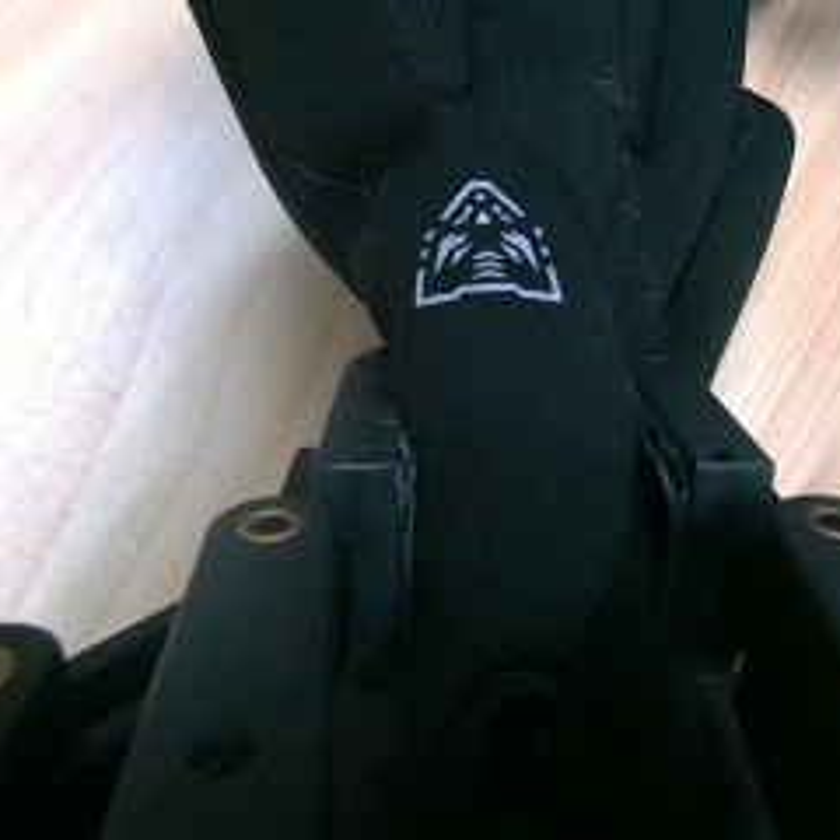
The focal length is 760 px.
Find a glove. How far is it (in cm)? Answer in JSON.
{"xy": [512, 488], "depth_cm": 8.1}
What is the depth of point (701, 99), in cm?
11.7
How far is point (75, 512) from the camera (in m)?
0.131
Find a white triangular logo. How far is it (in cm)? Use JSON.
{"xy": [488, 250], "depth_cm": 9.1}
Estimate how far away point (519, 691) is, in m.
0.077
